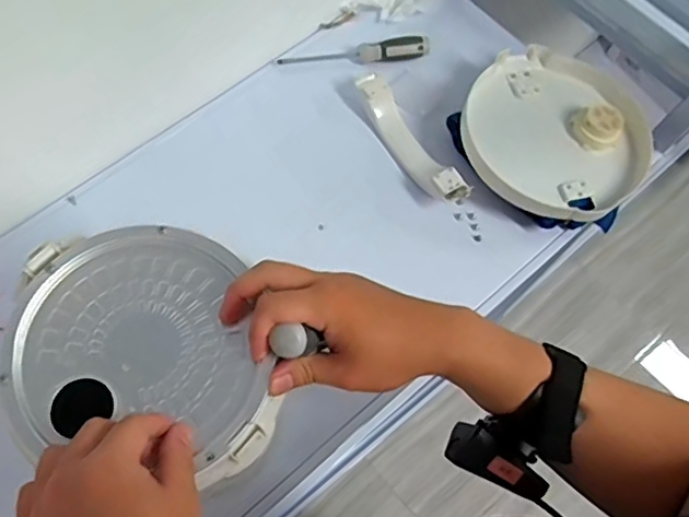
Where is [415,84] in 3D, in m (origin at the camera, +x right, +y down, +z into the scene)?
(0.085, -0.213, 0.777)

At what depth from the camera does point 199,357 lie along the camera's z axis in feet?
1.38

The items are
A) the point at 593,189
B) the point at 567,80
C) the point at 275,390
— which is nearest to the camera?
the point at 275,390

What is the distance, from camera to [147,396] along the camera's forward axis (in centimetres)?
40.7

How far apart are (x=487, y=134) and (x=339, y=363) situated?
388mm

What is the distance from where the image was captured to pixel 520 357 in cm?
41.9

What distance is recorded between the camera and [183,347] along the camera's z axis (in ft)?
1.39

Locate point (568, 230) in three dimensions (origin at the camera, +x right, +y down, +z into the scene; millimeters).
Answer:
(249, -29, 708)

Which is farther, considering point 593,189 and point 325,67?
point 325,67

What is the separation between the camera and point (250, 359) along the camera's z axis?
41.9cm

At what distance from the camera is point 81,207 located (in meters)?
0.68

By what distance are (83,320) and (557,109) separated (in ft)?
1.90

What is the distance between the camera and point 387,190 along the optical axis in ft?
2.39

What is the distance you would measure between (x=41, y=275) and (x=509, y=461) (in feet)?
1.17

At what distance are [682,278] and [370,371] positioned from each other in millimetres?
1700

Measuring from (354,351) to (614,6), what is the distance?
23.14 inches

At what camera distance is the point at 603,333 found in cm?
182.5

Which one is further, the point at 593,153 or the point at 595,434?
the point at 593,153

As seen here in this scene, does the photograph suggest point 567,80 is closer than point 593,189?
No

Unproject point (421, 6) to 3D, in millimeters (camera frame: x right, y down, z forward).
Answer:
(97, -325, 819)

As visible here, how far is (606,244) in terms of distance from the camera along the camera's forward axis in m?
1.79

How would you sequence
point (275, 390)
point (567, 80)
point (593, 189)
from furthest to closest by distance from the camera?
point (567, 80), point (593, 189), point (275, 390)

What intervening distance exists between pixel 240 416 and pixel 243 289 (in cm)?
8.7
